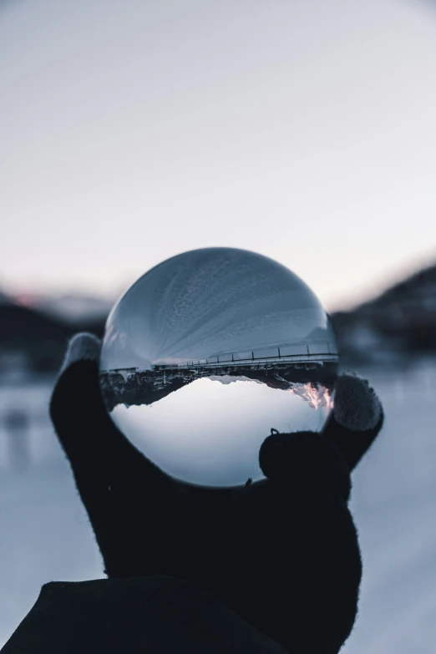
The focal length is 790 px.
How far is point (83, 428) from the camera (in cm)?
33.6
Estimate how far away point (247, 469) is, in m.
0.28
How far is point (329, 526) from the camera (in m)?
0.26
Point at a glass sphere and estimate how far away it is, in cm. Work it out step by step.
Pixel: (217, 362)
Opposite edges: (122, 431), (311, 292)
Span in pixels = sqrt((311 - 122)^2 + (431 - 292)^2) = 235 px
Physical span: about 7.9 cm
Distance from the camera = focal length * physical span / span in pixels = 790 * 7.9 / 235 = 26.6 cm
